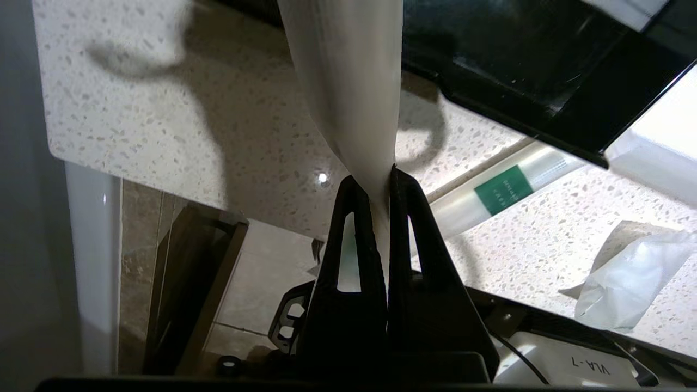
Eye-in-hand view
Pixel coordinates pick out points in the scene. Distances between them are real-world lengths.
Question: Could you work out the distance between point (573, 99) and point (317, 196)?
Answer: 15.3 centimeters

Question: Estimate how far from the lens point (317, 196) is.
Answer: 23.4 centimeters

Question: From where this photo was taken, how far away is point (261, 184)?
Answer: 23.1 centimeters

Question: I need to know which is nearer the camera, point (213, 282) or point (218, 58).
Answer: point (218, 58)

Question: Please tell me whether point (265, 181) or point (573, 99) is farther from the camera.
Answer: point (265, 181)

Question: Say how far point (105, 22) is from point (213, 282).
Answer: 109.0 centimeters

